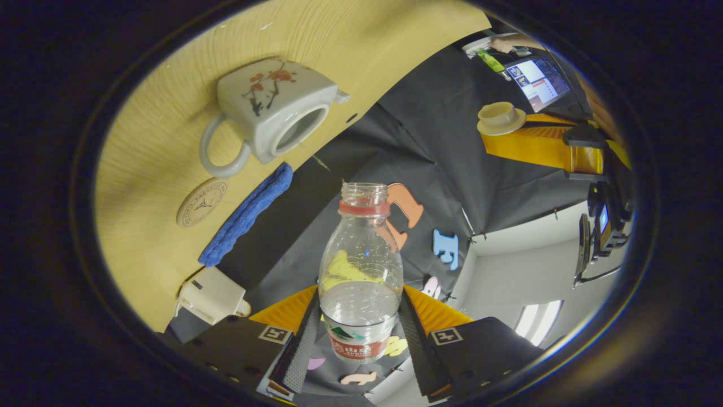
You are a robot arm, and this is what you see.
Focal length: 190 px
(1) Which has the larger depth value, the point at x=383, y=123 or the point at x=245, y=312?
Solution: The point at x=383, y=123 is further.
(2) Distance between the point at x=383, y=123 and the point at x=445, y=202 please
Solution: About 777 millimetres apart.
(3) Distance of the point at x=392, y=298 relative to the point at x=382, y=306?
Solution: Looks like 9 millimetres.
(4) Estimate the camera's range to the point at x=382, y=306.
Solution: It's about 105 millimetres away.
